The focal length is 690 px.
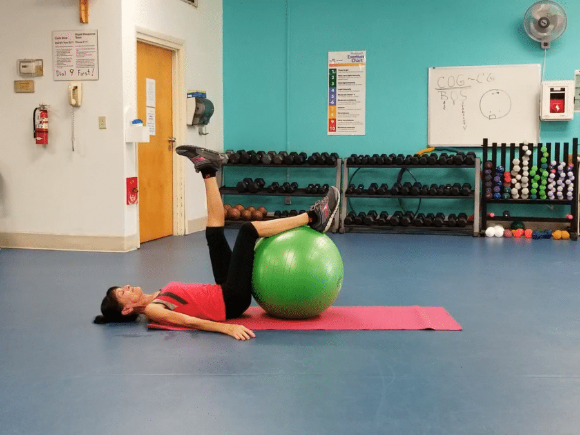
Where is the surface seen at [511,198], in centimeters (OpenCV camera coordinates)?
(247, -22, 767)

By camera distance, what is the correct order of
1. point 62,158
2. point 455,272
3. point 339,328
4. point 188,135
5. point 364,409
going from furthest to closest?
point 188,135, point 62,158, point 455,272, point 339,328, point 364,409

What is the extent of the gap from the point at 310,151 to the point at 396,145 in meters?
1.05

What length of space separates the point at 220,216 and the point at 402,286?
4.92 feet

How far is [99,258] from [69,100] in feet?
5.00

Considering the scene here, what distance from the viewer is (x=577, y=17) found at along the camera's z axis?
7.83 metres

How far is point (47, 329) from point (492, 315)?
249 cm

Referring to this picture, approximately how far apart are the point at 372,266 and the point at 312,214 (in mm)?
2064

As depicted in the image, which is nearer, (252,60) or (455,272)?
(455,272)

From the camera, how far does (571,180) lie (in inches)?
297

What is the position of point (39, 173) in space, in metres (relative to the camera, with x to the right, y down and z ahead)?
(-2.39, -0.42, 6.51)

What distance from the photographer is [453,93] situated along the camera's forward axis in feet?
26.6

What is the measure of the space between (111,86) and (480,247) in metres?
3.85

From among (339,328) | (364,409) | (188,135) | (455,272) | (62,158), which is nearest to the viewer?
(364,409)

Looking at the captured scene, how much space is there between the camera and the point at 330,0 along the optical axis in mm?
8420

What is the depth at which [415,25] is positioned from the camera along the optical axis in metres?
8.21

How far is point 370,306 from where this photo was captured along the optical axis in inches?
164

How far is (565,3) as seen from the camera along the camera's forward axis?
7.85 meters

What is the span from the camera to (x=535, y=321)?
12.6 ft

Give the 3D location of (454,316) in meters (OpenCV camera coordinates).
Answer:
(0.95, 0.57, 3.96)

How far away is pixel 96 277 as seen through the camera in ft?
16.7

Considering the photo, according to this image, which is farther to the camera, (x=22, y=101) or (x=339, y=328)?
(x=22, y=101)

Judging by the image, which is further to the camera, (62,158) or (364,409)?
(62,158)
